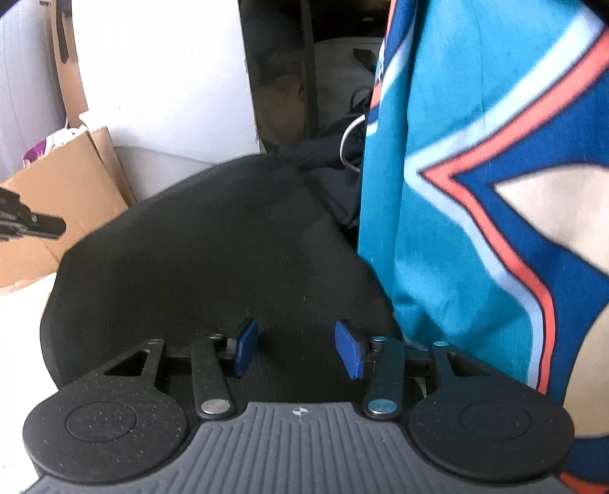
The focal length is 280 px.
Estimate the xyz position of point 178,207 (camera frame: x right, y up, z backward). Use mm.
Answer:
(-118, 49, -252)

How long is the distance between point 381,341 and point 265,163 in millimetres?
260

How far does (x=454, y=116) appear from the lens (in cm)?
9.8

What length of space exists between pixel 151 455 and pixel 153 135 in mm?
401

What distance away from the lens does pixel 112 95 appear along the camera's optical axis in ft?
0.914

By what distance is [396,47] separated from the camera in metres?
0.102

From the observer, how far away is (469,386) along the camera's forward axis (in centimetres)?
5.7

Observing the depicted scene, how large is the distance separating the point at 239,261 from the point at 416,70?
172 mm

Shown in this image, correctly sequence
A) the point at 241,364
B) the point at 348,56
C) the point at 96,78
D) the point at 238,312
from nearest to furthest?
the point at 241,364 → the point at 238,312 → the point at 96,78 → the point at 348,56

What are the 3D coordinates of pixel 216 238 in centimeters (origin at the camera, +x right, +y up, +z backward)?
(-7.0, 1.6, -22.4)

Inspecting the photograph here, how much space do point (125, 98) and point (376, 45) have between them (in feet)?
1.512

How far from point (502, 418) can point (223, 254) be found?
20.3 centimetres

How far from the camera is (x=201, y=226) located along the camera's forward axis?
0.233m

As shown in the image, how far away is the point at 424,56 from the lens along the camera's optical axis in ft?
0.319

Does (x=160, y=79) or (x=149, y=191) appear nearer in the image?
(x=160, y=79)

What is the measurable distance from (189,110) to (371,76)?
0.345 m

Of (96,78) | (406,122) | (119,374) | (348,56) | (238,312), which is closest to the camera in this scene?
(119,374)

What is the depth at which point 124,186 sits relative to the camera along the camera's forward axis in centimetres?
34.7

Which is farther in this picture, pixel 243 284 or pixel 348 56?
pixel 348 56

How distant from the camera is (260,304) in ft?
0.600

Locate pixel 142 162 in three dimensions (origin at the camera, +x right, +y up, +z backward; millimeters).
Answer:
(-229, 137, -346)

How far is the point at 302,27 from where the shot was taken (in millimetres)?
379

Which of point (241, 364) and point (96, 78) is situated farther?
point (96, 78)
